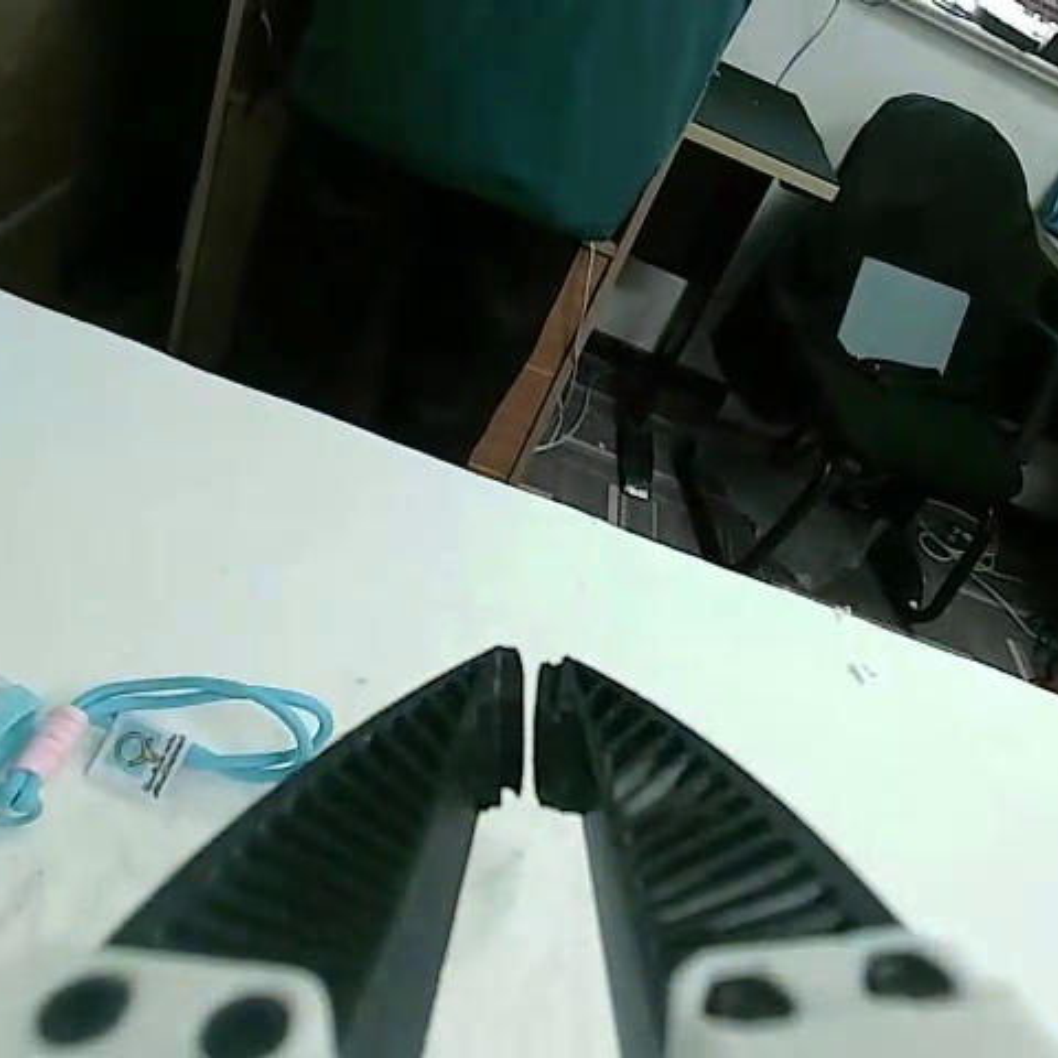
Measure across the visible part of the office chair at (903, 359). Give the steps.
Physical size ≈ 75.1 cm
Edges: (742, 297), (1048, 415)
Size in the image = √((1048 - 742)² + (415 - 297)²) = 328 px
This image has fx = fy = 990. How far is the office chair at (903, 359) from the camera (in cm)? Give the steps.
Depth = focal length · physical size / size in the image = 990 · 75.1 / 328 = 226.7 cm
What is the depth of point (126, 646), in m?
0.42
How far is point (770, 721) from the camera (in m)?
0.56
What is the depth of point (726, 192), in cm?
217.3
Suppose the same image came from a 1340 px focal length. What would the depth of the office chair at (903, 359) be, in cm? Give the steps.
Depth = focal length · physical size / size in the image = 1340 · 75.1 / 328 = 306.8 cm
